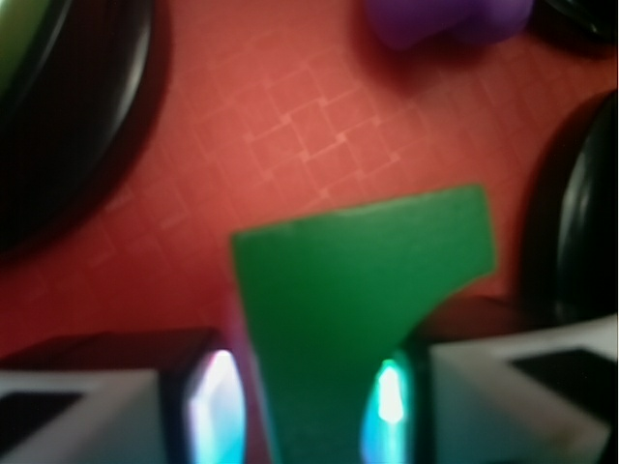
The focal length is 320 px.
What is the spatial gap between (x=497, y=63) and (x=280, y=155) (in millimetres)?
51

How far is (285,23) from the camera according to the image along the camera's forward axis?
0.06 meters

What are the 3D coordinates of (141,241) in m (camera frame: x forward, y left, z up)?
(0.061, 0.030, -0.001)

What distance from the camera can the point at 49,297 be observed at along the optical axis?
60 millimetres

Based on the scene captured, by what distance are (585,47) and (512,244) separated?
5.3 centimetres

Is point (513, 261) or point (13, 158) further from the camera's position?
point (513, 261)

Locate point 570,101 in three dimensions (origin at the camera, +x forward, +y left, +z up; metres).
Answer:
(0.066, -0.063, 0.031)

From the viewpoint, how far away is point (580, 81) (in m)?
0.07

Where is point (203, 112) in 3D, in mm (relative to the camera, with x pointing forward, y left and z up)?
(61, 18, 24)

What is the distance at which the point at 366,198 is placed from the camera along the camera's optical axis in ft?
0.21

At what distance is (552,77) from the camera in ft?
0.22

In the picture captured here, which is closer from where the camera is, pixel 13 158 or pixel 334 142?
pixel 13 158

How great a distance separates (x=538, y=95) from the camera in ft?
0.21

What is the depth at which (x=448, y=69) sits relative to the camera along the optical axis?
64 millimetres

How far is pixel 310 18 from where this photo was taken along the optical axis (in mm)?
62

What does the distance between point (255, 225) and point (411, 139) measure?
0.117ft

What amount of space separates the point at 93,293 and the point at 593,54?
126 millimetres

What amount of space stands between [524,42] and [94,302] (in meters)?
0.11

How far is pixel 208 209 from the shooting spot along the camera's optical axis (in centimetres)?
6.2
